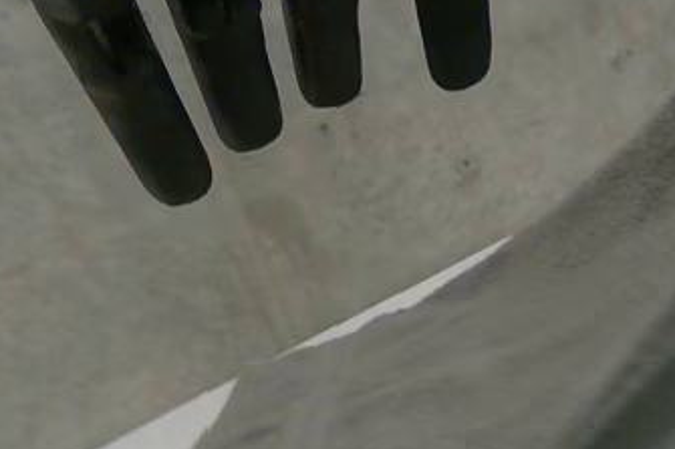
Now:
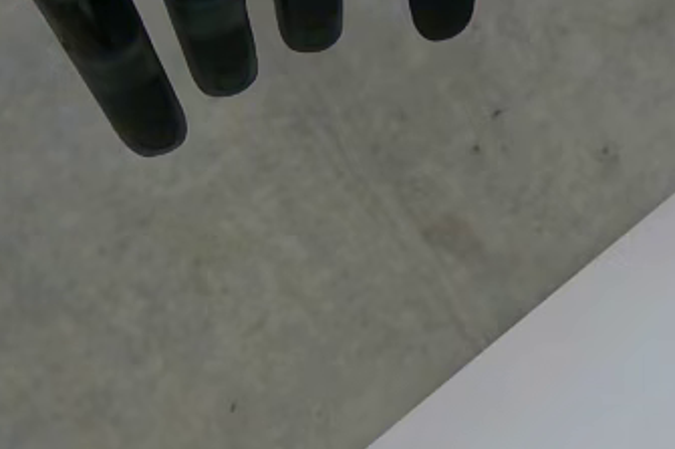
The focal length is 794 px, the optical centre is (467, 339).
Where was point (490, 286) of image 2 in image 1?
[311, 281]
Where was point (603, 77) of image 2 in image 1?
[479, 85]
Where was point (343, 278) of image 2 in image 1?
[137, 237]
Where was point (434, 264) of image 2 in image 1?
[249, 243]
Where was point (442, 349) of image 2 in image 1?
[241, 339]
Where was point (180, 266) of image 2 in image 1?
out of view
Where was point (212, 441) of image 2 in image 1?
out of view
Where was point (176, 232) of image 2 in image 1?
out of view
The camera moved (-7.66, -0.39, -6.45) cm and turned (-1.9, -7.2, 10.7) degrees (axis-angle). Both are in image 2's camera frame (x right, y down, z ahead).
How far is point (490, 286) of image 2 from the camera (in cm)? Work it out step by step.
In image 1: (311, 281)
Lens distortion: small
Without the rotation = (311, 281) rotated by (1.9, 7.2, -10.7) degrees = (402, 276)
Parallax in x = 402 - 490 = -88 px
Pixels from centre = 402 - 467 = -65 px
Depth = (focal length * move right - pixels from centre * move ahead) / parallax = (794 * (-7.66) - (-65) * (-6.45)) / (-88) = (-6082.04 - 419.25) / (-88) = -6501.29 / (-88) = 73.9 cm
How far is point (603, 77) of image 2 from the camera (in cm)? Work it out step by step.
In image 1: (479, 85)
Lens distortion: small
Without the rotation = (479, 85) rotated by (1.9, 7.2, -10.7) degrees = (529, 47)
Parallax in x = 529 - 603 = -74 px
Pixels from centre = 529 - 467 = 62 px
Depth = (focal length * move right - pixels from centre * move ahead) / parallax = (794 * (-7.66) - 62 * (-6.45)) / (-74) = (-6082.04 - (-399.9)) / (-74) = -5682.14 / (-74) = 76.8 cm
